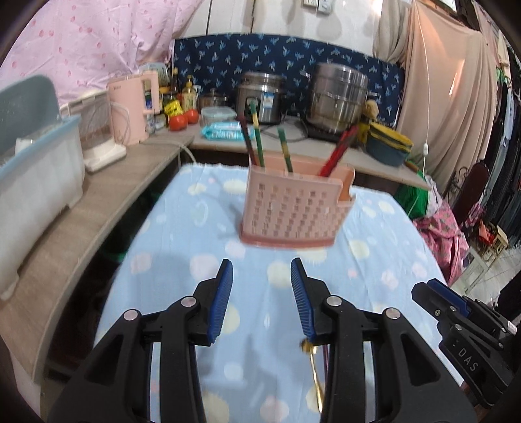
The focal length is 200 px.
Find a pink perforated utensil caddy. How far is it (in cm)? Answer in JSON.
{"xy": [301, 209], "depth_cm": 30.4}
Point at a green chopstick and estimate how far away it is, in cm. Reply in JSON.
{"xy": [261, 153], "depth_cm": 29.9}
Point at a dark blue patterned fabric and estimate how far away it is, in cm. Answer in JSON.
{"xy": [216, 61], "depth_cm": 92.9}
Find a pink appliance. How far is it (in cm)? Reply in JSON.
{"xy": [125, 90], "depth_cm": 43.5}
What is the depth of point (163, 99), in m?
0.82
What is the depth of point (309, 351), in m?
0.21
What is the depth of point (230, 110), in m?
0.85
